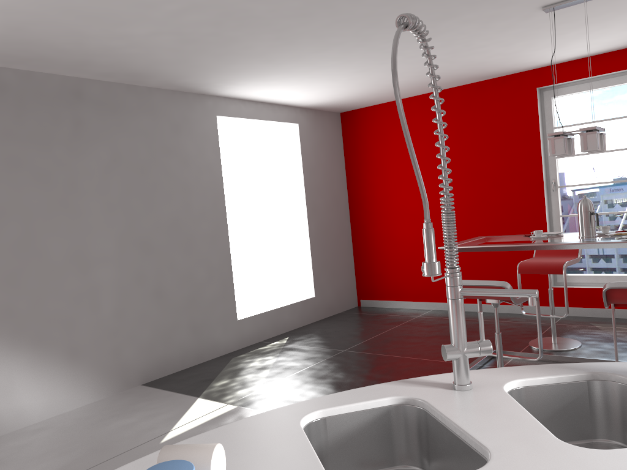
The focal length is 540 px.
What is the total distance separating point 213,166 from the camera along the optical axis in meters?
5.43

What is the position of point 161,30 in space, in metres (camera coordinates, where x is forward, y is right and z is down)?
(3.49, -0.97, -1.31)

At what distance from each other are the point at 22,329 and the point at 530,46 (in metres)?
4.70

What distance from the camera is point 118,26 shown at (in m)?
3.33

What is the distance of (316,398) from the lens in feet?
4.65

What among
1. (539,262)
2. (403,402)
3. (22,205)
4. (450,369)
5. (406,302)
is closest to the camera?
(403,402)

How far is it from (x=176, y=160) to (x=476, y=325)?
3445 mm

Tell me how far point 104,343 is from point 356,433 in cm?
359

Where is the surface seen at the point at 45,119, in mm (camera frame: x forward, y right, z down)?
(4136, -2040, -879)

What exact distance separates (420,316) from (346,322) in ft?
2.85

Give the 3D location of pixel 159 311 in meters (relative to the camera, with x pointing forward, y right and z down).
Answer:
(4.86, -1.38, 0.69)

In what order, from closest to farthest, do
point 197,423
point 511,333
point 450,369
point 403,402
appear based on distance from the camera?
point 403,402 < point 197,423 < point 450,369 < point 511,333

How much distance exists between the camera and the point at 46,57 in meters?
3.80

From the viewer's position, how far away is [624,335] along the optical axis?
15.7ft

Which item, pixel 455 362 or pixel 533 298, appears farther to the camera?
pixel 455 362

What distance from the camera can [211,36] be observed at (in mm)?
3683

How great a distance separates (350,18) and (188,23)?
105 centimetres

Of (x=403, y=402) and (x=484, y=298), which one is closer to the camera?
(x=403, y=402)

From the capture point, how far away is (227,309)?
550 centimetres

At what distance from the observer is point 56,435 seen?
12.2ft

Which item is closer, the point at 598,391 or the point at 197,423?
the point at 598,391

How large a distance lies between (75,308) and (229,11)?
8.37 ft

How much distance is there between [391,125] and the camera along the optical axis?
6.75 m
